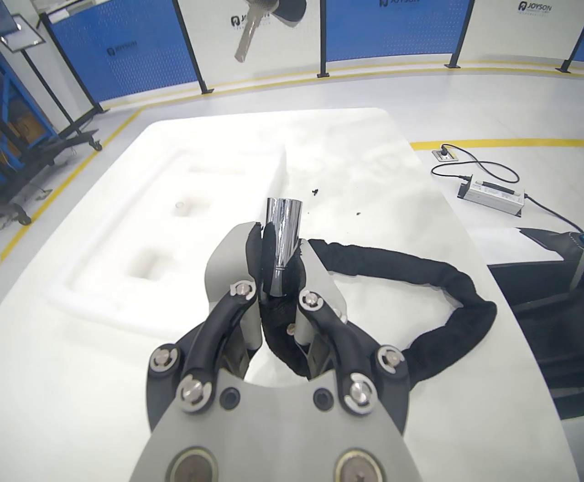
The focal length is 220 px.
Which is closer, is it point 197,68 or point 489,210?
point 489,210

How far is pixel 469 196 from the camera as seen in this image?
3.403 ft

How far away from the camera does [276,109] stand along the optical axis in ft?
6.589

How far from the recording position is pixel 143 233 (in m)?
0.259

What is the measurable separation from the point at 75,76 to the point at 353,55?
10.733ft

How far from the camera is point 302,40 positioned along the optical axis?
2.176 metres

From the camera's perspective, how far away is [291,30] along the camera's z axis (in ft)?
6.917

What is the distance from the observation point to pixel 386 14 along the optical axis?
188.6 cm

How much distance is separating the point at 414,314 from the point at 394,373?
172 mm

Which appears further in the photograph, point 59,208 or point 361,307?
point 59,208

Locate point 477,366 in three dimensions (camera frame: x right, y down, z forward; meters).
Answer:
(0.169, 0.104, 0.173)

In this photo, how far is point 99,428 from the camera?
0.166 meters

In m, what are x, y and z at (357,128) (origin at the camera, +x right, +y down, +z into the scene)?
(0.165, -0.241, 0.447)

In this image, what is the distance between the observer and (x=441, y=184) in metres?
1.136

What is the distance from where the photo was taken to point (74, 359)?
0.665 feet

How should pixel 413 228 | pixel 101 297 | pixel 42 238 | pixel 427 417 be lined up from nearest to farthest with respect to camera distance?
pixel 427 417 → pixel 101 297 → pixel 413 228 → pixel 42 238

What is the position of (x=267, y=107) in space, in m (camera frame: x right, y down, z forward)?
(-0.112, -1.323, 2.061)

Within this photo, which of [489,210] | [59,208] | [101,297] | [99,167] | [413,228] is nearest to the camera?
[101,297]

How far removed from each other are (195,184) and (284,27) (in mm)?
2776

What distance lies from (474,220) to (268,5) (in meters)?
1.244

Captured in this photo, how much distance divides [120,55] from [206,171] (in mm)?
3256

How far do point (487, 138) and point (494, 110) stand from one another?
48.6cm

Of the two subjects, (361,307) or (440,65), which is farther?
(440,65)
